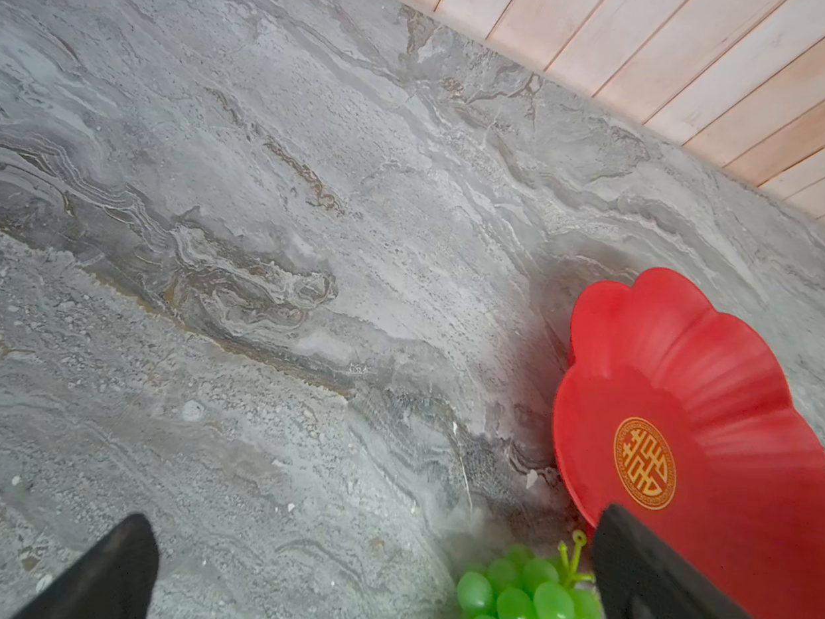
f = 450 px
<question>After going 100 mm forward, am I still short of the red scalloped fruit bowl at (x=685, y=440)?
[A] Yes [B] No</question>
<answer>[A] Yes</answer>
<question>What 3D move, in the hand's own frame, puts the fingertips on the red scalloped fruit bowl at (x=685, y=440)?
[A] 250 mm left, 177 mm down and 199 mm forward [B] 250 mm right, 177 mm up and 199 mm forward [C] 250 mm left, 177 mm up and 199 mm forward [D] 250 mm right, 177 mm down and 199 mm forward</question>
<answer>[D] 250 mm right, 177 mm down and 199 mm forward</answer>
